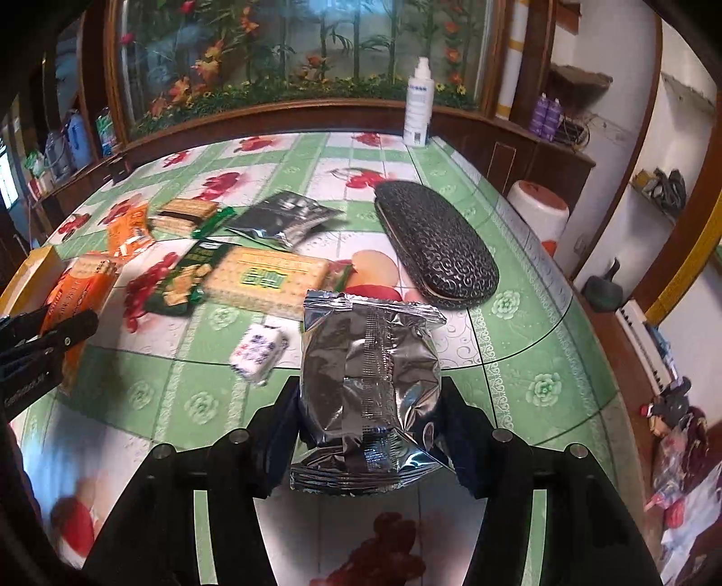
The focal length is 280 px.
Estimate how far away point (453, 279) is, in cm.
16.7
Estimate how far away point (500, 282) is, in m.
0.187
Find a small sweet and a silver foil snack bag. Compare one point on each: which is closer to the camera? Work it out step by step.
Small sweet: at (261, 346), depth ≈ 14.7 cm
Silver foil snack bag: at (369, 365), depth ≈ 10.2 cm
Compare the depths: 10.2 < 14.7
Answer: silver foil snack bag
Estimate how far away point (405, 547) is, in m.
0.094
